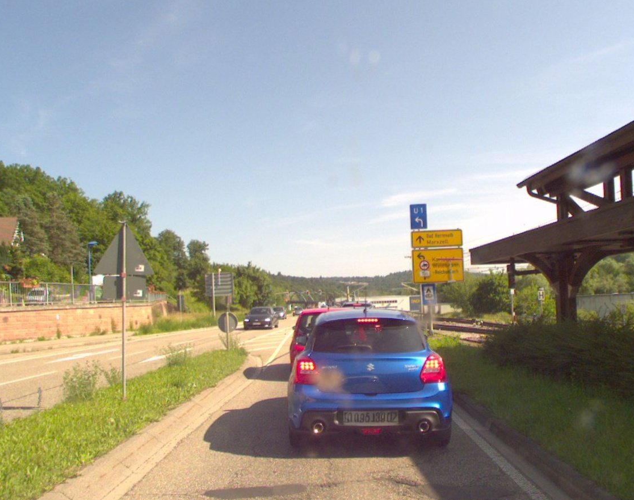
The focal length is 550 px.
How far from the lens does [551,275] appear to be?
43.2 feet

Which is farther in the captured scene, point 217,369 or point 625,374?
point 217,369

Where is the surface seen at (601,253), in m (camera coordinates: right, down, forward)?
(6.84, 0.14, 13.28)

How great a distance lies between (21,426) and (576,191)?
11.7 metres

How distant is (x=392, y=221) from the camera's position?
19776 mm

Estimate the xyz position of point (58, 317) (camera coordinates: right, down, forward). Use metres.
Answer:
(-12.01, 3.16, 25.36)

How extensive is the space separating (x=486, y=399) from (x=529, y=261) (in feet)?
22.1

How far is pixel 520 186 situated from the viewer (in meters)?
13.7

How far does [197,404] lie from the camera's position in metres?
7.97

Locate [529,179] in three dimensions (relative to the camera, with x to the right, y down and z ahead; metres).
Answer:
(4.96, -1.57, 13.06)

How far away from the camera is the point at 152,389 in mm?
8527

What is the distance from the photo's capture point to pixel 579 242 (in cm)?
1059

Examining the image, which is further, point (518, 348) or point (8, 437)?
point (518, 348)

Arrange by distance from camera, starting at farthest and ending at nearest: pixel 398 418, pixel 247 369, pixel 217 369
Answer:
pixel 247 369, pixel 217 369, pixel 398 418

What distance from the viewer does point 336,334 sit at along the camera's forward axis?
5.72 meters

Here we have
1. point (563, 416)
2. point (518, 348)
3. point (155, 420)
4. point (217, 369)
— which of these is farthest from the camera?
point (217, 369)

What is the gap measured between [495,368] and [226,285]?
171 feet

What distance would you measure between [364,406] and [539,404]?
2682mm

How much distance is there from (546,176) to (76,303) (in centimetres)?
2307

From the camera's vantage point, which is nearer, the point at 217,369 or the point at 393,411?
the point at 393,411

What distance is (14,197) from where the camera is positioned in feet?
240

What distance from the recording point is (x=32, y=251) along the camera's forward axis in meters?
73.4

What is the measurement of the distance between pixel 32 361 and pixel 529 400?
1449 cm
